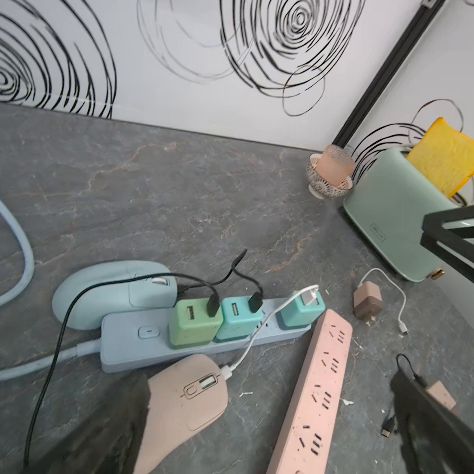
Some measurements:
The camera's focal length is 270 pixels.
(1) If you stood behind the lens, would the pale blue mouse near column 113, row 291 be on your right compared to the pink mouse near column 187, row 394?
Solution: no
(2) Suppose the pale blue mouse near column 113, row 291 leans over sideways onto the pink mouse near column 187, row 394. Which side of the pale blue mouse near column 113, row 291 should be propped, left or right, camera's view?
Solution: right
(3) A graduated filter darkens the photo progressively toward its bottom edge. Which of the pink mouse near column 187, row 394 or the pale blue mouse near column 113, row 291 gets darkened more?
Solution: the pink mouse
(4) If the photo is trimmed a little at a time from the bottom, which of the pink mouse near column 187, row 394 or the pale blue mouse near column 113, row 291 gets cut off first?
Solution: the pink mouse
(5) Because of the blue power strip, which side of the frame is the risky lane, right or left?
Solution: left
